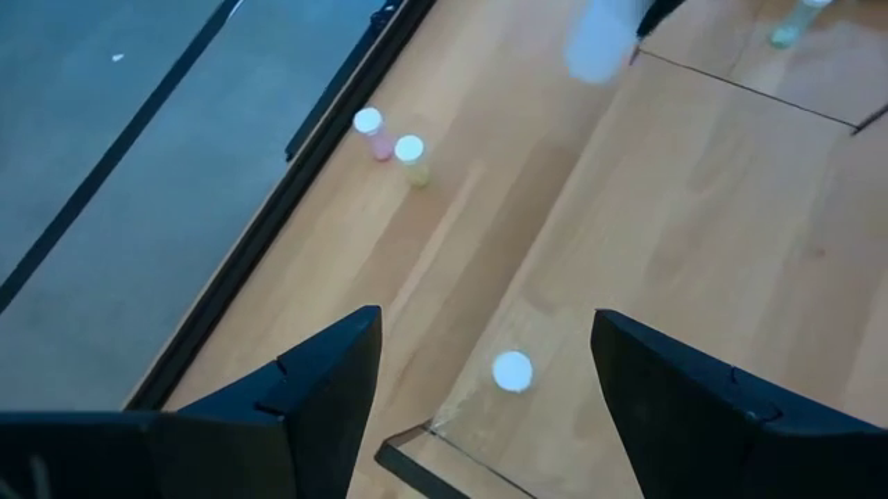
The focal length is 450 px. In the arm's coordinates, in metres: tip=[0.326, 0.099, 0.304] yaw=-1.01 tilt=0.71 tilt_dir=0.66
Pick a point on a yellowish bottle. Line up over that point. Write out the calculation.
Yellowish bottle: pixel (408, 146)
Spot straight below the gripper: (493, 393)
Error right in the picture ≈ -0.069 m
Error up in the picture ≈ 0.219 m
Picture right, in the arm's axes = (cos(yaw), sin(yaw)) = (cos(-1.01), sin(-1.01)) = (0.532, -0.847)
Picture up, in the arm's axes = (-sin(yaw), cos(yaw)) = (0.847, 0.532)
Move = error right × picture right + error up × picture up = -0.069 × (0.532, -0.847) + 0.219 × (0.847, 0.532) = (0.149, 0.175) m
Goal = tip + move = (0.326, 0.099) + (0.149, 0.175) = (0.475, 0.274) m
Length of the move = √(0.149² + 0.175²) = 0.230 m
Lined up before moving (within 0.02 m)? 0.230 ≥ 0.02, so no
